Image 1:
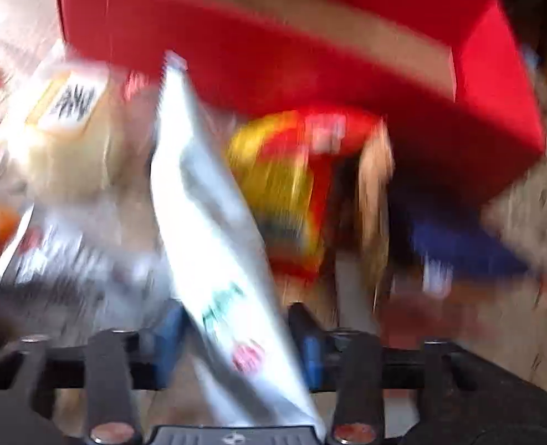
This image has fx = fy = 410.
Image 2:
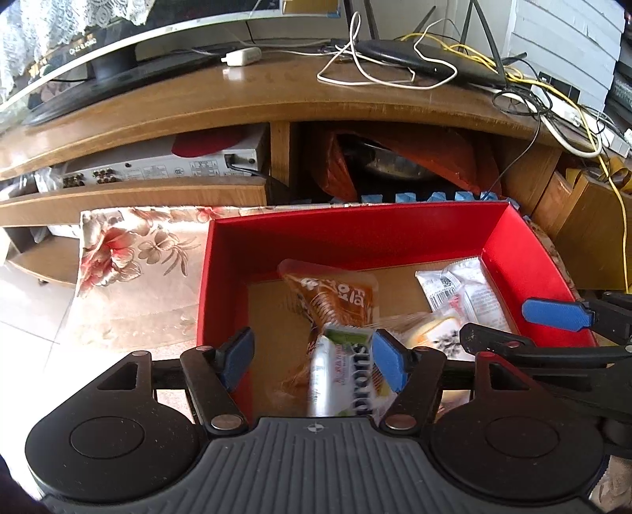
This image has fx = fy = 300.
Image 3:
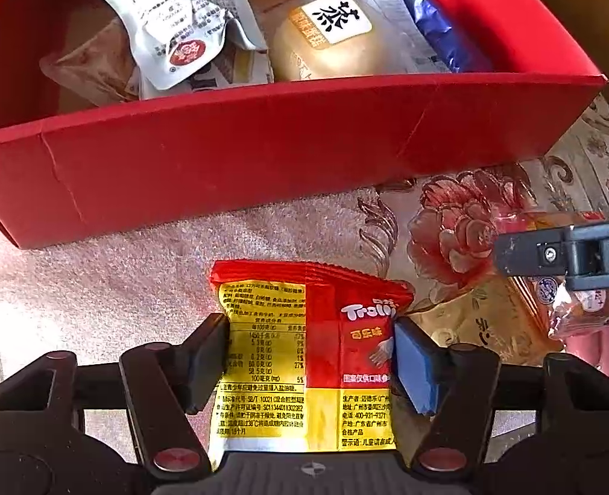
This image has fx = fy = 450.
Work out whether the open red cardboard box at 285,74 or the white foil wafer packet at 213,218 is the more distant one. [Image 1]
open red cardboard box
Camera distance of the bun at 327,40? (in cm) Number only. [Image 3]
17.8
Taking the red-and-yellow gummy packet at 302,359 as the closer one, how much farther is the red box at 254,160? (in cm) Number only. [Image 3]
2.2
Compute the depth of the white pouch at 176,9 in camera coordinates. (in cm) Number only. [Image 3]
15.8
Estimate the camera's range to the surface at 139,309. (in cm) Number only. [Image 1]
16.2
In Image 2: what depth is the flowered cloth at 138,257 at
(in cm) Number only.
27.4
